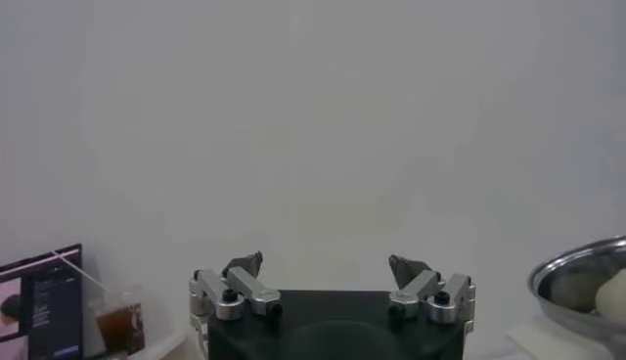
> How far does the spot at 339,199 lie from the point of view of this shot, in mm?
662 mm
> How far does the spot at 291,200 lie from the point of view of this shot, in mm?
673 mm
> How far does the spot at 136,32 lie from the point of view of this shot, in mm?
688 mm
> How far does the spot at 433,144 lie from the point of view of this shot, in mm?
642 mm
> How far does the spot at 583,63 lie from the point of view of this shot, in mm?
616 mm
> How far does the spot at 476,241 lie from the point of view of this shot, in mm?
632 mm
